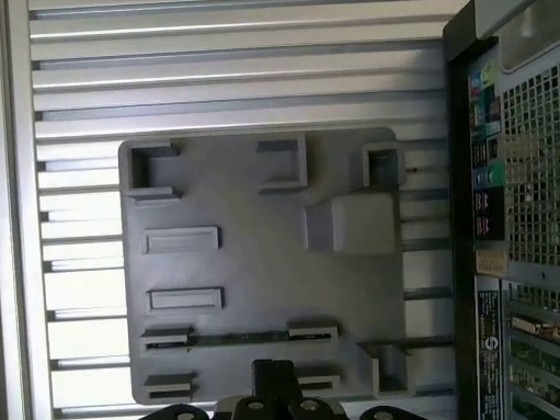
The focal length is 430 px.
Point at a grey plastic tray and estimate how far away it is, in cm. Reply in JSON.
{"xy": [264, 254], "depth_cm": 33.4}
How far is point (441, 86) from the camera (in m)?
0.340
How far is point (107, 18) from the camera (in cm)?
34.4
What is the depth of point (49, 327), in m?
0.345
